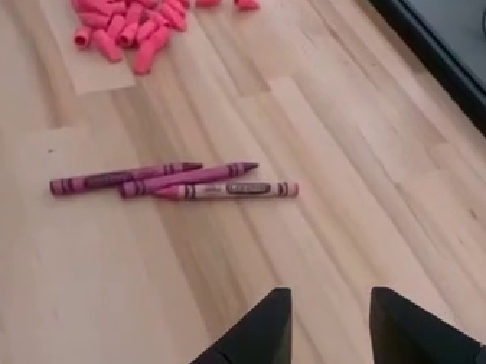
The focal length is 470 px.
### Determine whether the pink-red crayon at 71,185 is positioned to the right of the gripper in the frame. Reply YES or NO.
NO

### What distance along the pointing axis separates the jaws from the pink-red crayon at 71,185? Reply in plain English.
Measured along the approach axis, the fingertips are short of the pink-red crayon at 71,185 by 6.7 in.

